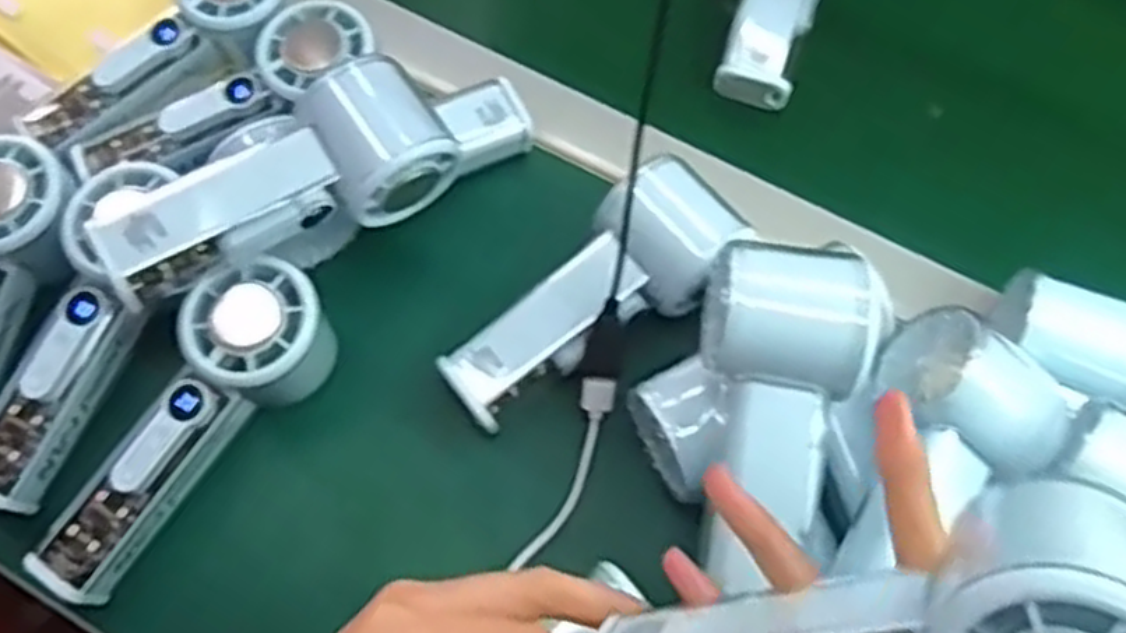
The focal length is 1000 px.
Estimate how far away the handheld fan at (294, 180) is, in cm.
43.7
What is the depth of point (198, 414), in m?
0.403
